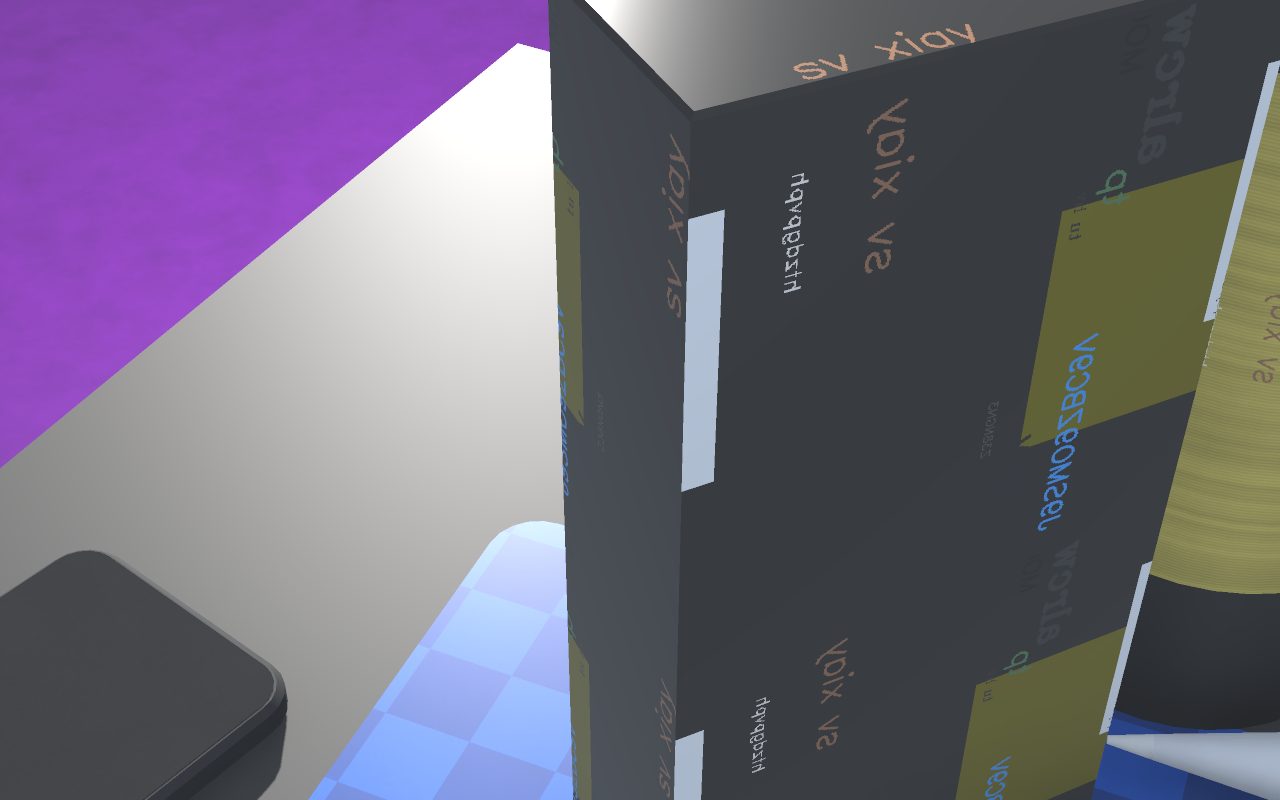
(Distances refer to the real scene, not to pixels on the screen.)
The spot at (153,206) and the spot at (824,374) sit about 199 cm from each other.
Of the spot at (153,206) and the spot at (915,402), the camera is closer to the spot at (915,402).
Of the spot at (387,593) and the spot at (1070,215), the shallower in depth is the spot at (1070,215).
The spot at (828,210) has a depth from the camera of 22 cm.
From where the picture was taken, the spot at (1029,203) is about 23 cm away.
